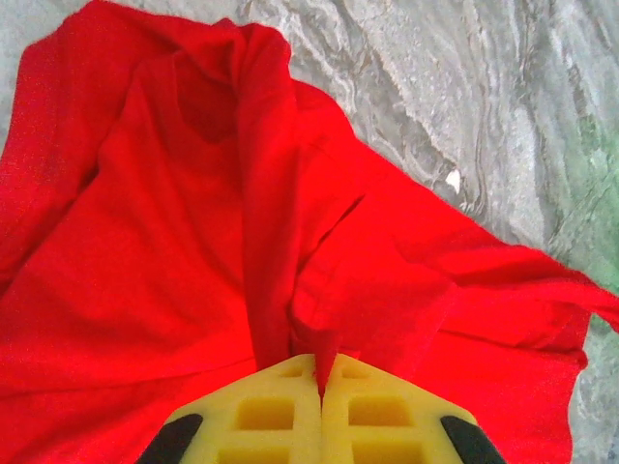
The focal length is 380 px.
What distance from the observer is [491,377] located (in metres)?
0.383

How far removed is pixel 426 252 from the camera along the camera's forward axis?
30.8 centimetres

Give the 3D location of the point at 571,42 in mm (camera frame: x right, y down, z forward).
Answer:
(289, -214, 422)

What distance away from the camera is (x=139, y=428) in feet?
0.663

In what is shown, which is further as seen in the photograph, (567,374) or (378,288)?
(567,374)

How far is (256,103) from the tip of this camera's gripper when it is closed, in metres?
0.133

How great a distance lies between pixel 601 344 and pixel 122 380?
0.634m

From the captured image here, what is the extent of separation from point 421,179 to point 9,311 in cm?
28.1

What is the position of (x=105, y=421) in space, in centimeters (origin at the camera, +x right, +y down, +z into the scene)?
(-10.7, 9.7, 19.3)

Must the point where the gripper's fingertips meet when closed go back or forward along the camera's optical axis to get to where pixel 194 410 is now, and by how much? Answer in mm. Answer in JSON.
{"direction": "back", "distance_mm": 28}

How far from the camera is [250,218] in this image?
0.513ft

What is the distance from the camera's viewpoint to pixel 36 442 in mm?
178

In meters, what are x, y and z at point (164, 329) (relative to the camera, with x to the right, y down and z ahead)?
(-0.082, 0.053, 0.206)

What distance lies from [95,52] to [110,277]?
0.355 ft

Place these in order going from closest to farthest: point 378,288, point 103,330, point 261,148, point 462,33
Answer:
point 261,148 < point 103,330 < point 378,288 < point 462,33

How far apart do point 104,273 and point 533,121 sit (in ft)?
1.377

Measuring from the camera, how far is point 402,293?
286 mm

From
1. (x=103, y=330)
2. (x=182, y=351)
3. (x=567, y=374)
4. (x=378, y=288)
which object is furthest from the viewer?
(x=567, y=374)

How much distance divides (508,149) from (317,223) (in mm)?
245

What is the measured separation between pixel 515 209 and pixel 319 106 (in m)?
0.267

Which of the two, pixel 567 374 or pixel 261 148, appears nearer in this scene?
pixel 261 148

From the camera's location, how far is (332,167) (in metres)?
0.247

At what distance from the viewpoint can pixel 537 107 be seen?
1.307ft

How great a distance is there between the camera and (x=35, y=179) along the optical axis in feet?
0.558

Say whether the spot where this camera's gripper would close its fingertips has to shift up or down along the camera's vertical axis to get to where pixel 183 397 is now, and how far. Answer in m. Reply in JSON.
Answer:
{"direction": "down", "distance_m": 0.060}

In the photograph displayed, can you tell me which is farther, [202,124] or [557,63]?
[557,63]

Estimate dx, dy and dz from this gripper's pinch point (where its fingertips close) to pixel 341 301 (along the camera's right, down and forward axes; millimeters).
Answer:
(18, 13, 176)
